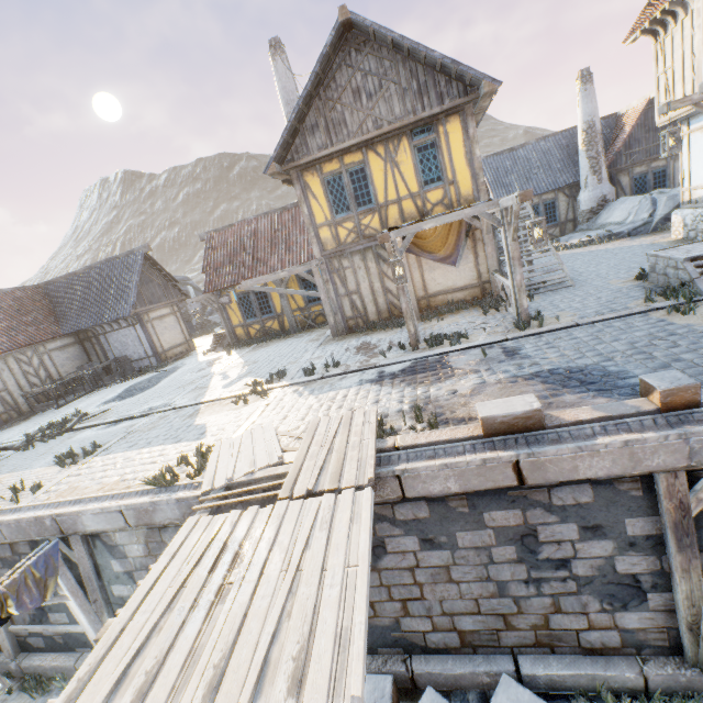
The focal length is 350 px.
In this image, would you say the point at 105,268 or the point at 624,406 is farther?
the point at 105,268

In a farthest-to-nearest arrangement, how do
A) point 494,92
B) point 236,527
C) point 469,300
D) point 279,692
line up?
1. point 469,300
2. point 494,92
3. point 236,527
4. point 279,692

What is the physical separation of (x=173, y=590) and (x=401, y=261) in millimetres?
6270

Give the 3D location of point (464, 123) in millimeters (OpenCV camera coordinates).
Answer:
(3351, -6783, 10461)

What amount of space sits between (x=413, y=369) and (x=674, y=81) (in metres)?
12.8

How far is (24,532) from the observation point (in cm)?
629

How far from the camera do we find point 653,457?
387 centimetres

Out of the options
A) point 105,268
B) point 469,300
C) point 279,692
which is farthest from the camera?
point 105,268

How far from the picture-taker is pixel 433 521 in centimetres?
479

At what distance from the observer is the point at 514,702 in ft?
14.3

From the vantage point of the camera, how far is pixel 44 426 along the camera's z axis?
42.2 ft

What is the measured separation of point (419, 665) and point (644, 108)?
24.7 metres

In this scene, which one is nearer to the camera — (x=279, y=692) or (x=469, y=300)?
(x=279, y=692)

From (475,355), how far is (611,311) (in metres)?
3.28

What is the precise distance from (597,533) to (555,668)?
75.4 inches

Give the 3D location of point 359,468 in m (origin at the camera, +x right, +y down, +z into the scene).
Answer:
(0.10, 1.49, 4.47)

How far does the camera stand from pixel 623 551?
430 centimetres

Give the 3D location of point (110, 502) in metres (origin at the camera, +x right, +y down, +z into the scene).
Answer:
(-4.08, 2.56, 5.95)

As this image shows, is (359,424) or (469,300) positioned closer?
(359,424)

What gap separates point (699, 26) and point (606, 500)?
11.2m

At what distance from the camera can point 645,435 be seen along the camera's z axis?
3.84 meters

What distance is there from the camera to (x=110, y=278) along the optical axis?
1825 cm

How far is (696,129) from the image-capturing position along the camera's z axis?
11.2 metres
